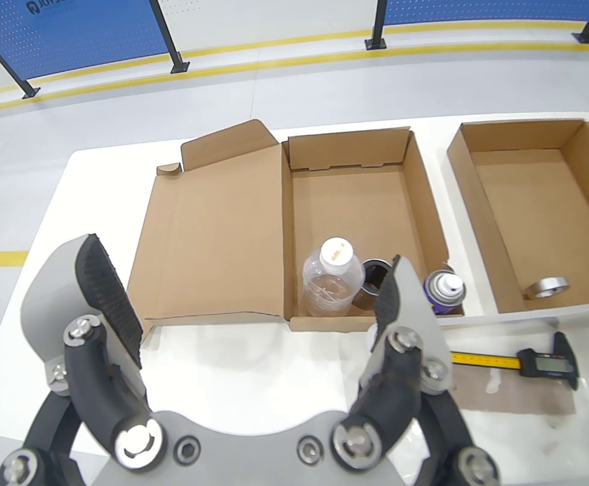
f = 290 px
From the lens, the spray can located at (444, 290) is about 338 millimetres away.
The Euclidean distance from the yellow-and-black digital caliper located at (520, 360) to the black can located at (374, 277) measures 211 millimetres.
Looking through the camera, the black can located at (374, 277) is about 395 millimetres away.
